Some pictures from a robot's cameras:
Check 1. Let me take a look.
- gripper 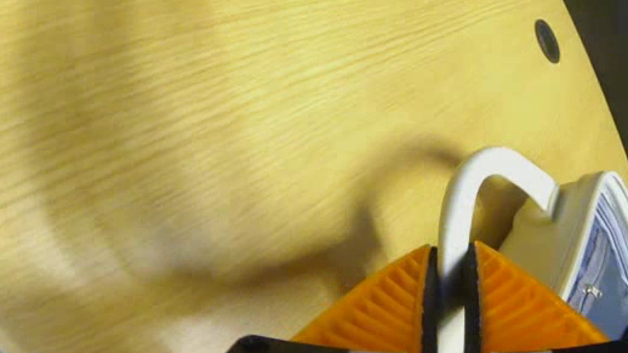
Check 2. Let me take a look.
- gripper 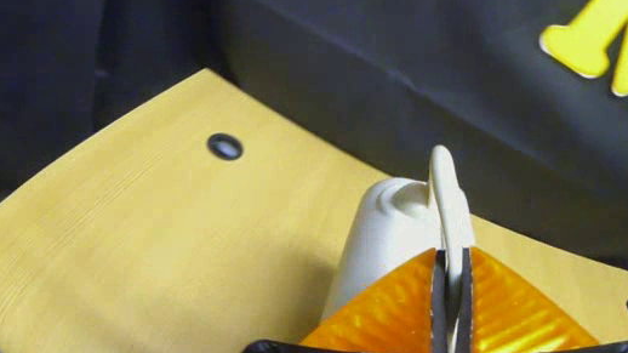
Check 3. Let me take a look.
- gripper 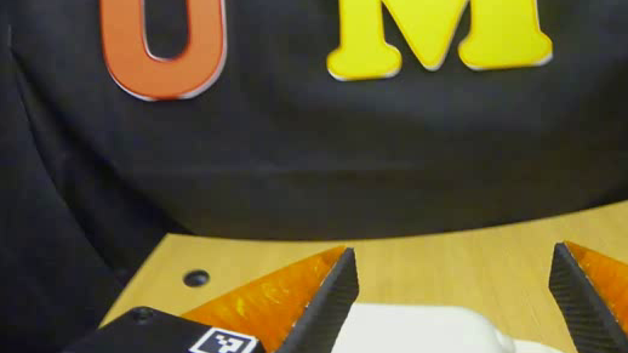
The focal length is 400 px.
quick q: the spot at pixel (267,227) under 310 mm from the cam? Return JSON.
{"estimate": false}
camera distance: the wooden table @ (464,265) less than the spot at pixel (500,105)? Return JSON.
{"estimate": false}
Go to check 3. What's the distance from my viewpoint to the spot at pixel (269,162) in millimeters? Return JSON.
{"estimate_mm": 633}
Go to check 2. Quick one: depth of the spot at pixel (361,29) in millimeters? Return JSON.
{"estimate_mm": 478}
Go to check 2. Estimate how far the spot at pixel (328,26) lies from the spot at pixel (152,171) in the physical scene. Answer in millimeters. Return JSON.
{"estimate_mm": 323}
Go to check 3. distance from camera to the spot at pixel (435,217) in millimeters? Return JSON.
{"estimate_mm": 634}
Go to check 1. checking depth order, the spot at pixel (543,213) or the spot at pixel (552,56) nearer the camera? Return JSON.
{"estimate": "spot at pixel (543,213)"}
